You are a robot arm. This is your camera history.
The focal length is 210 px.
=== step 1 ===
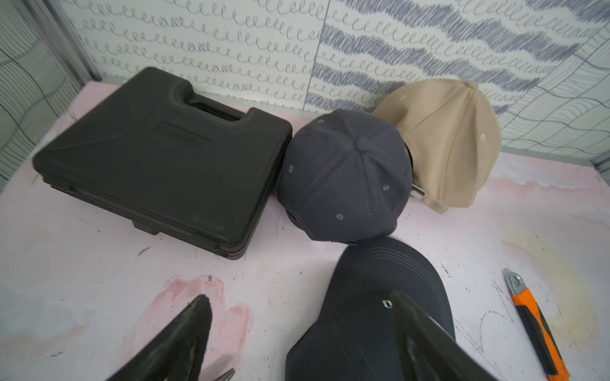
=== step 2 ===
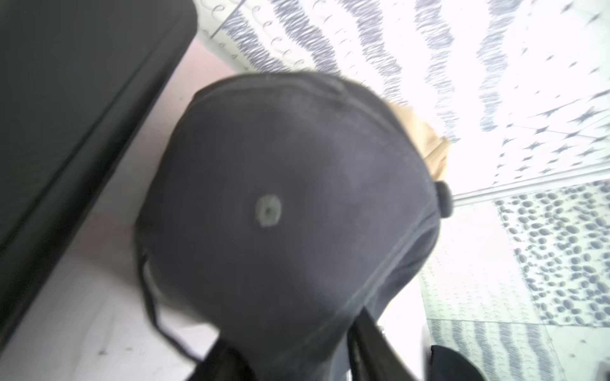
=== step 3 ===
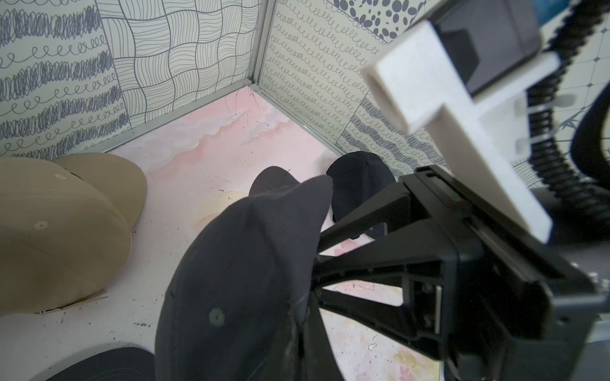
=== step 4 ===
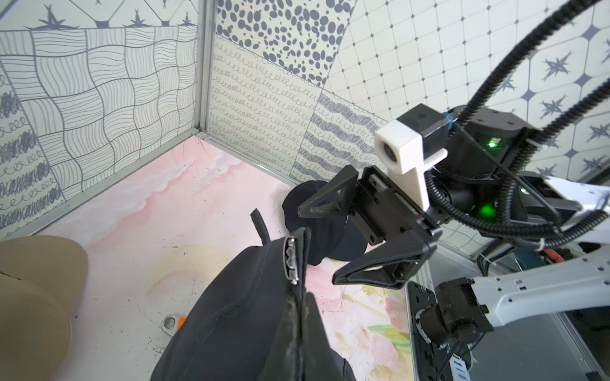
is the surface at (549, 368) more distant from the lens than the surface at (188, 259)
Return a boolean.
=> true
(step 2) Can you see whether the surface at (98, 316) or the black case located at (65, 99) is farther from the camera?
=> the surface at (98, 316)
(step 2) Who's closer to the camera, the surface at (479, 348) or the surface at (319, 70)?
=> the surface at (319, 70)
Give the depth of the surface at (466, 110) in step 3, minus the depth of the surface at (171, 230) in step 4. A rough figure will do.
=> -361 mm
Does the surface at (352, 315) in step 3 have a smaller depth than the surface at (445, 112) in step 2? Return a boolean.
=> true
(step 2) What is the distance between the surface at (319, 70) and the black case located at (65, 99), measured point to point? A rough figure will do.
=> 252 mm
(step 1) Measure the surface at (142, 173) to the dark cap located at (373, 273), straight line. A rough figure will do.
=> 285 mm
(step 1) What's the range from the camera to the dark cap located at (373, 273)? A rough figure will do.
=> 264 mm
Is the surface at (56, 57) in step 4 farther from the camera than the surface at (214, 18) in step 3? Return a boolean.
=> false
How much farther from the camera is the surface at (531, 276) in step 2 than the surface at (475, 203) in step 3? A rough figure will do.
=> 490 mm
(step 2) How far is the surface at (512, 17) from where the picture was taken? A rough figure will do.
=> 221 mm
